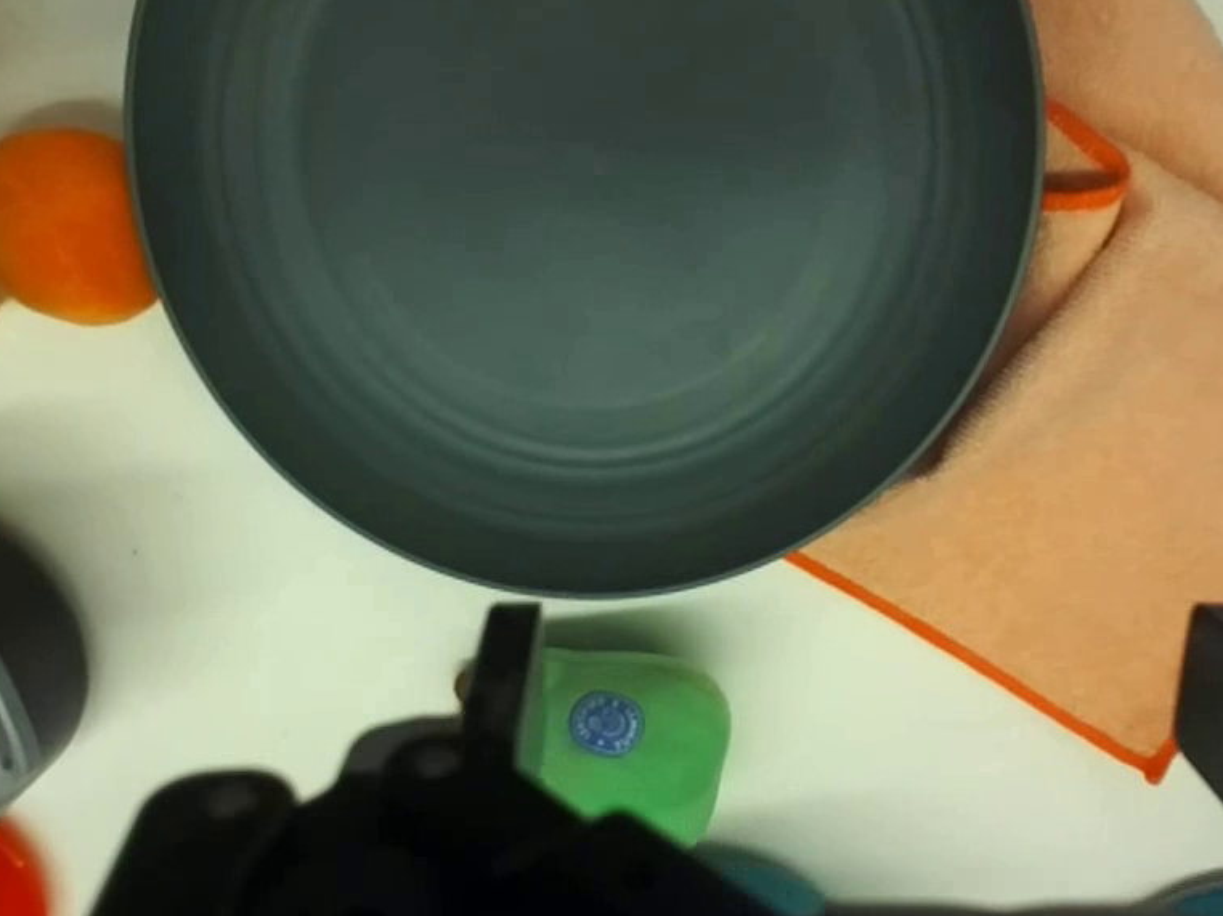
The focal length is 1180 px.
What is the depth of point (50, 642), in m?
0.38
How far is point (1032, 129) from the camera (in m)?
0.31
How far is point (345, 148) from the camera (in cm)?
35.1
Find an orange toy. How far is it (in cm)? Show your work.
Position in the image: (52, 204)
Endpoints: (37, 130), (80, 322)
Apparent size = sqrt((80 - 37)^2 + (322 - 130)^2) = 197 px
Actual size ≈ 5.4 cm
Distance = focal length * actual size / apparent size = 1180 * 5.4 / 197 = 32.3 cm
